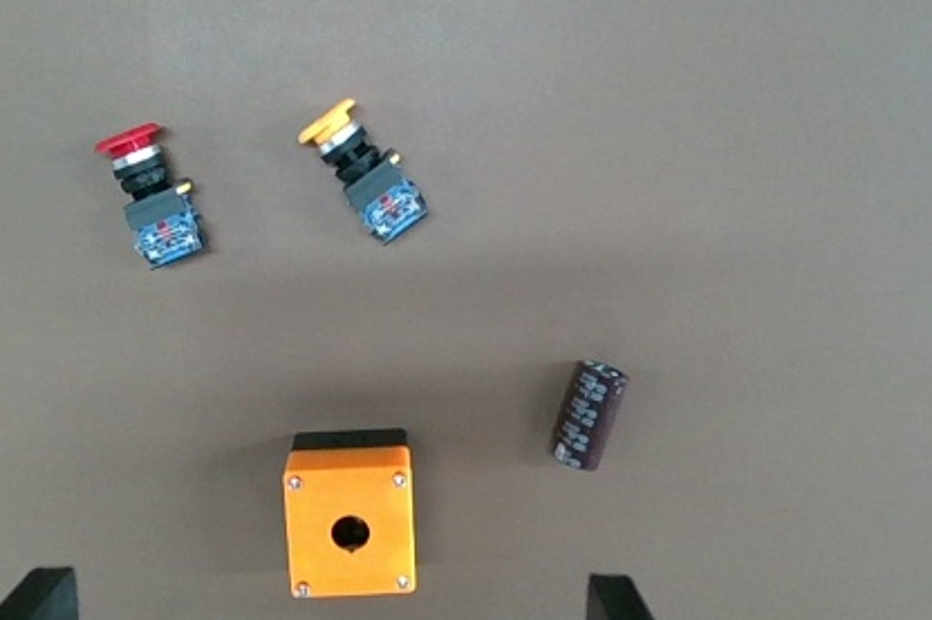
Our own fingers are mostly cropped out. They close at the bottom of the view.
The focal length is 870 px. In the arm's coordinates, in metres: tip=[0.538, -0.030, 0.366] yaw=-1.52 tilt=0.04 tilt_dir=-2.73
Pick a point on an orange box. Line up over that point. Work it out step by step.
Orange box: at (343, 477)
Where the gripper would land: (365, 286)
Gap right in the image ≈ -0.012 m
Gap up in the image ≈ -0.101 m
Image right, in the arm's axes = (cos(yaw), sin(yaw)) = (cos(-1.52), sin(-1.52)) = (0.051, -0.999)
Image up, in the arm's axes = (-sin(yaw), cos(yaw)) = (0.999, 0.051)
Move = gap right × image right + gap up × image up = -0.012 × (0.051, -0.999) + (-0.101) × (0.999, 0.051) = (-0.102, 0.007) m
New position = tip + move = (0.538, -0.030) + (-0.102, 0.007) = (0.436, -0.023) m
Distance to move = √((-0.102)² + 0.007²) = 0.102 m
Lined up to begin with (within 0.02 m)? 0.102 ≥ 0.02, so no
